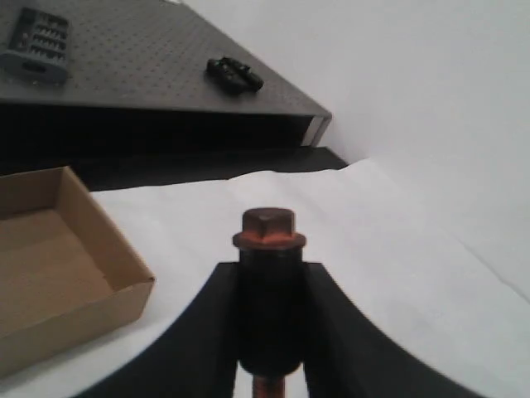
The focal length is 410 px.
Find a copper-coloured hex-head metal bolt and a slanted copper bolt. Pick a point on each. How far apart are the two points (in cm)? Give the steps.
Copper-coloured hex-head metal bolt: pixel (267, 225), depth ≈ 10.6 cm
Slanted copper bolt: pixel (269, 244), depth ≈ 10.4 cm
Difference in the image plane ≈ 0.4 cm
Depth difference = 10.6 − 10.4 = 0.2 cm
Total distance = √(difference in the image plane² + depth difference²) = √(0.4² + 0.2²) = 0.4 cm
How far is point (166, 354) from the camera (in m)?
0.072
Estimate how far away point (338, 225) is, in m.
0.599
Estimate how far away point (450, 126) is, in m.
0.713
